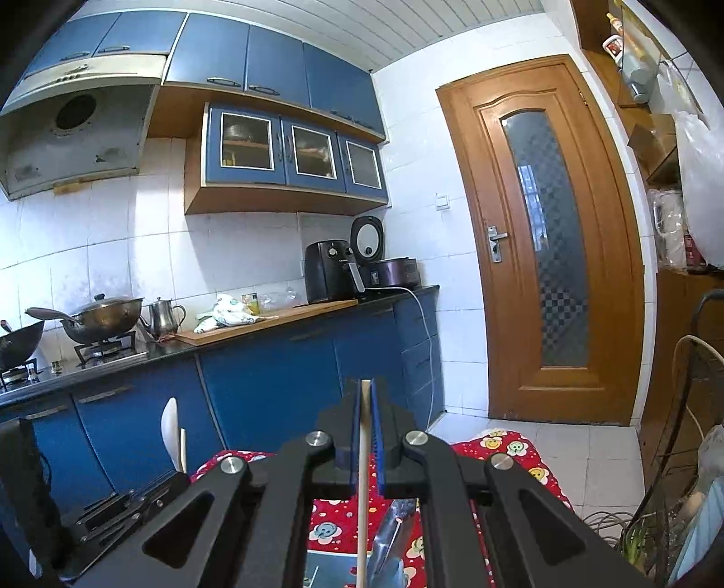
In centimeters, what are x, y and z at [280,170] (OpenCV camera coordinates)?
(-34.9, -60.7, 102.6)

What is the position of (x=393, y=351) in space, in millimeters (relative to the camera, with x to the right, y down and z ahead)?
(134, 163, 1214)

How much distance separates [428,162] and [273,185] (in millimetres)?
877

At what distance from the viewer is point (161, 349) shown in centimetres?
60.6

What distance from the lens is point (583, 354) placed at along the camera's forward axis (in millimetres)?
1009

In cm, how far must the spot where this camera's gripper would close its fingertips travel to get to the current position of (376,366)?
101.9

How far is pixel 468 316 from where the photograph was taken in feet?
4.614

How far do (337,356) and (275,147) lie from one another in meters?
0.919

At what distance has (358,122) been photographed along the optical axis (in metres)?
1.289

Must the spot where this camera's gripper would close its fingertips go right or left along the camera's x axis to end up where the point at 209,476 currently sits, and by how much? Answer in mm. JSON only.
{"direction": "left", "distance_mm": 42}

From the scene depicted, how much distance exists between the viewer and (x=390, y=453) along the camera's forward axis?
7.4 centimetres

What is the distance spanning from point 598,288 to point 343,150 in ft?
4.750

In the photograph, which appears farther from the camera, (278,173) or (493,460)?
(278,173)

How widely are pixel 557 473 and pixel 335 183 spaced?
167.2cm

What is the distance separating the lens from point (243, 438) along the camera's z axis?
2.264 feet

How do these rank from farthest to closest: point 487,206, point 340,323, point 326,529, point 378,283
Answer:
1. point 378,283
2. point 487,206
3. point 340,323
4. point 326,529

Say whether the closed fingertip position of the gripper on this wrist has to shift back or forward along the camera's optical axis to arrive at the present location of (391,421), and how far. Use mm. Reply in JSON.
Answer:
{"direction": "back", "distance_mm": 41}

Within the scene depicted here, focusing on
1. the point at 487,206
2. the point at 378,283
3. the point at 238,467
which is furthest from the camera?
the point at 378,283

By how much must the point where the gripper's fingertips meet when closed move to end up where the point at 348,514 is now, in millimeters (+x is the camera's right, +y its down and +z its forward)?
(-19, 220, 159)

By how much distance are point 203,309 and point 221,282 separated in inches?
5.95

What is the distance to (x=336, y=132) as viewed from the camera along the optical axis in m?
1.266

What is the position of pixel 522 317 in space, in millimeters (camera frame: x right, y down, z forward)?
(772, 14, 1189)

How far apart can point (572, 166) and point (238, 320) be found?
4.895 feet

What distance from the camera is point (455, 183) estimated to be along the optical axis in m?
1.291

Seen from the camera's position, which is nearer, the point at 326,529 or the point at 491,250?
the point at 326,529

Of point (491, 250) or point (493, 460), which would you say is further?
point (491, 250)

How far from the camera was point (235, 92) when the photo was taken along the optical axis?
76.3 centimetres
